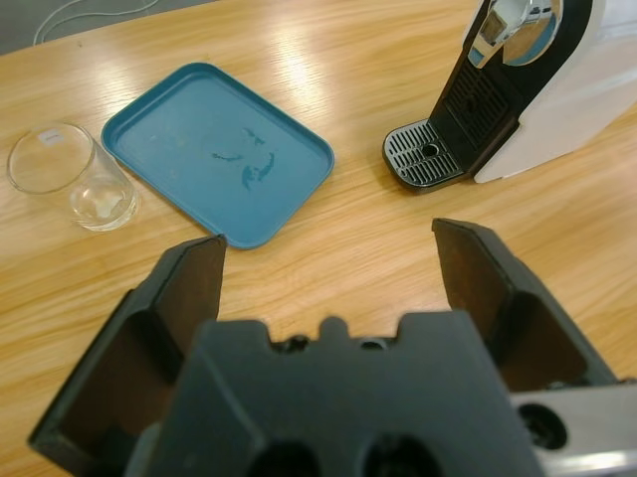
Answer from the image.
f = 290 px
### In this image, which is closer: the point at (127, 179) or the point at (314, 63)? Return JSON.
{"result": "point at (127, 179)"}

### From the camera, how far is the blue tray at (220, 153)? Answer in cm. Return JSON.
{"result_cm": 34.8}

### Which is closer: the point at (312, 42), the point at (68, 210)? Return JSON.
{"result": "point at (68, 210)"}

### Find out if the point at (344, 302) is farther than 80 cm from the camera
Return JSON.
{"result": false}

